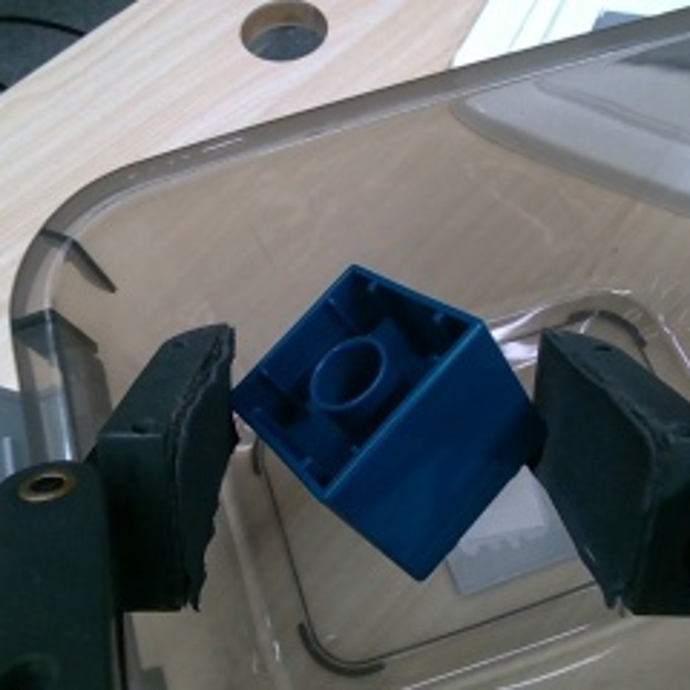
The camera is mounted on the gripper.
2 centimetres wide hole, the blue block pass or not
True or false?
=> false
Measure the straight-line distance from the blue block at (383, 412) to the bin at (61, 260). A rough figure will do.
=> 9 centimetres
